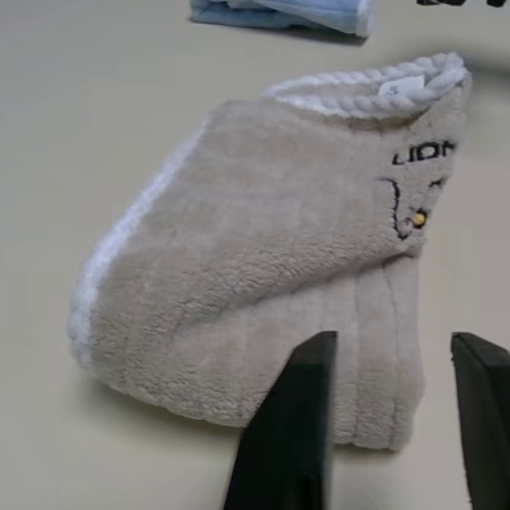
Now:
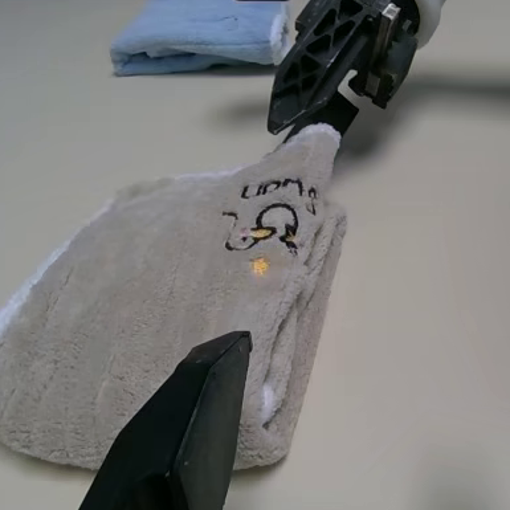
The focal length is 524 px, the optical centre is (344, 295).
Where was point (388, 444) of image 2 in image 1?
[445, 456]
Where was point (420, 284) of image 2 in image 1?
[490, 293]
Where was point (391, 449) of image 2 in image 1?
[447, 462]
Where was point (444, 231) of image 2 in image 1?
out of view
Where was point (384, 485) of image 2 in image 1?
[438, 498]
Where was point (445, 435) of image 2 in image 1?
hidden
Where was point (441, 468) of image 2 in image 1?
hidden
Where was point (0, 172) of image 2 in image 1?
[73, 106]
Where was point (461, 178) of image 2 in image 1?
out of view
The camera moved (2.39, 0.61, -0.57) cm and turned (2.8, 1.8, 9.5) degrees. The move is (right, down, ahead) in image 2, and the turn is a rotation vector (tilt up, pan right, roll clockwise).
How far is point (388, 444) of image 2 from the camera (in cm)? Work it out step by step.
Same point in image 1: (445, 456)
Lens distortion: small
Without the rotation = (445, 456) rotated by (-2.8, -1.8, -9.5) degrees = (457, 465)
Shift in x = 457 - 388 = 69 px
Pixels from centre = 457 - 344 = 113 px
Depth = (focal length * move right - pixels from centre * move ahead) / shift = (524 * 2.39 - 113 * (-0.57)) / 69 = (1252.36 - (-64.41)) / 69 = 1316.77 / 69 = 19.1 cm
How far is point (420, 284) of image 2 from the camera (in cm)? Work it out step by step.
Same point in image 1: (490, 293)
Lens distortion: small
Without the rotation = (490, 293) rotated by (-2.8, -1.8, -9.5) degrees = (472, 296)
Shift in x = 472 - 420 = 52 px
Pixels from centre = 472 - 344 = 128 px
Depth = (focal length * move right - pixels from centre * move ahead) / shift = (524 * 2.39 - 128 * (-0.57)) / 52 = (1252.36 - (-72.96)) / 52 = 1325.32 / 52 = 25.5 cm
